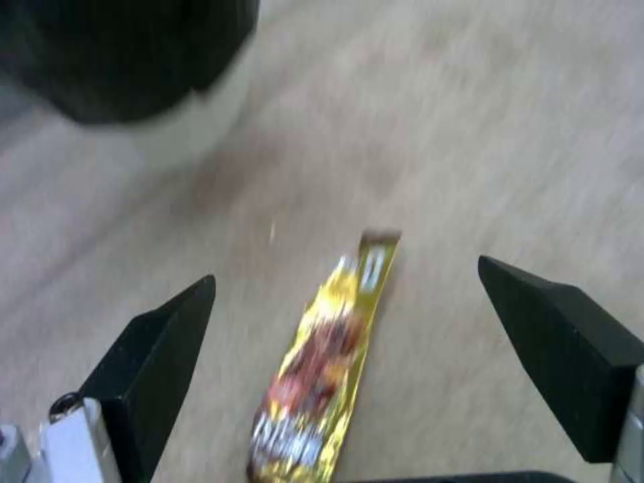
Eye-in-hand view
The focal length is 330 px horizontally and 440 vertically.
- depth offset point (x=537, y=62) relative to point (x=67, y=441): 365mm
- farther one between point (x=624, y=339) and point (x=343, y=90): point (x=343, y=90)
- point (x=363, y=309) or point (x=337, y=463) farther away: point (x=363, y=309)
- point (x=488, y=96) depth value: 410mm
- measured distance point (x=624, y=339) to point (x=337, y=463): 208mm
